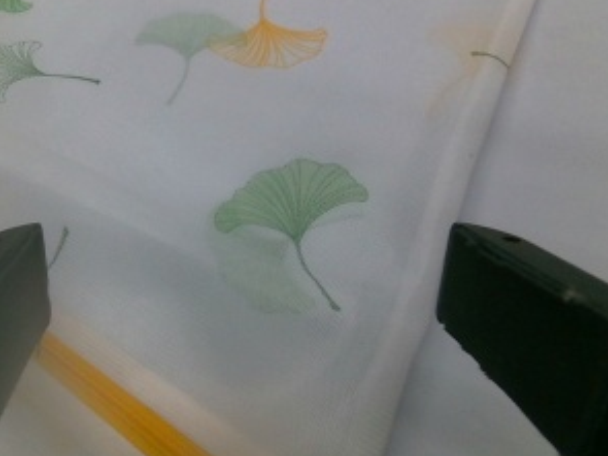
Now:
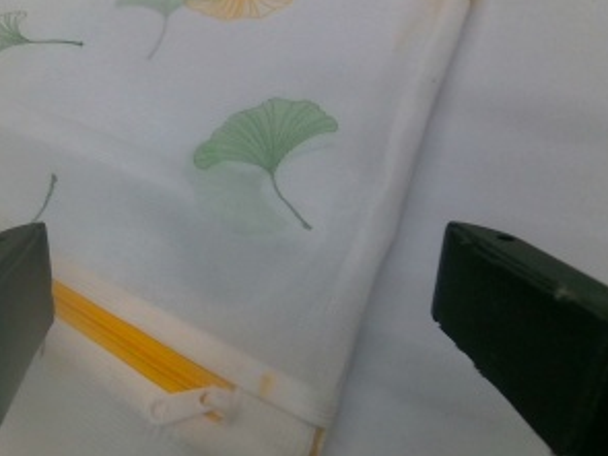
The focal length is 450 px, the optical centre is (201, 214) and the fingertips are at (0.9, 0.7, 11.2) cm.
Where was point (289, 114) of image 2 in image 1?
[316, 178]
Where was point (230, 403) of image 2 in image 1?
out of view
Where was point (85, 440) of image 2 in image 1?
out of view
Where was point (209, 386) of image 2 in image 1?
out of view
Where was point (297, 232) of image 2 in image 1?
[324, 312]
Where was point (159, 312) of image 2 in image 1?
[173, 391]
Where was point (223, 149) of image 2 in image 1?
[246, 211]
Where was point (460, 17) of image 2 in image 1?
[497, 84]
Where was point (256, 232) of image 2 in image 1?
[280, 308]
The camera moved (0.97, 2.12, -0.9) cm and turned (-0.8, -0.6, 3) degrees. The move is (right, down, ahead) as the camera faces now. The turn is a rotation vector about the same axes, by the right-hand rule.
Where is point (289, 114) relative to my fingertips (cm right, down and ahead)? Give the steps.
Match in image 1: (316, 178)
Lens distortion: small
With the camera's turn undone = (316, 178) rotated by (0.8, 0.6, -3) degrees = (319, 165)
Parallax in y = 165 - 114 = 51 px
Pixels from centre = 165 - 214 = -49 px
Depth = (focal length * move down - pixels from centre * move ahead) / parallax = (450 * 2.12 - (-49) * (-0.9)) / 51 = (954 - 44.1) / 51 = 909.9 / 51 = 17.8 cm
Right of the camera = (x - centre x) * depth / focal length = (289 - 201) * 17.8 / 450 = 3.5 cm
Down from the camera = (y - centre y) * depth / focal length = (114 - 214) * 17.8 / 450 = -4.0 cm
From the fingertips = (right, down, depth) - fingertips = (3.5, -4.0, 17.8) - (0.9, 0.7, 11.2) = (2.6, -4.7, 6.6) cm
Is that point where the fingertips would close? no
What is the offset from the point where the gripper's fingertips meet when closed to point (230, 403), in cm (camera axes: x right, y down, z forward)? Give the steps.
Match in image 1: out of view, so can't triangulate
Estimated depth: about 13.3 cm
Right of the camera = (x - centre x) * depth / focal length = (230 - 201) * 13.3 / 450 = 0.9 cm
Down from the camera = (y - centre y) * depth / focal length = (403 - 214) * 13.3 / 450 = 5.6 cm
From the fingertips = (right, down, depth) - fingertips = (0.9, 5.6, 13.3) - (0.9, 0.7, 11.2) = (0.0, 4.9, 2.1) cm
Is that point where the fingertips would close? no
